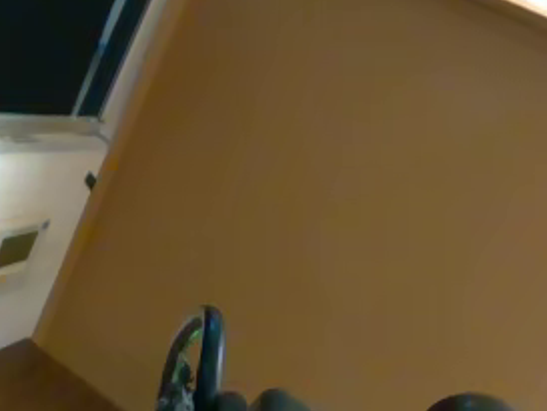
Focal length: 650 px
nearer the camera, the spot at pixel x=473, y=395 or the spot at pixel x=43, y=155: the spot at pixel x=473, y=395
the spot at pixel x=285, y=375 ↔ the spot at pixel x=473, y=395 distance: 62.9 cm
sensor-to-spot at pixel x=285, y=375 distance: 93.6 cm
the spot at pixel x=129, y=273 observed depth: 100.3 cm
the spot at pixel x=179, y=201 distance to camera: 95.9 cm
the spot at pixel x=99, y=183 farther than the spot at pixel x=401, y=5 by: 18.3 cm
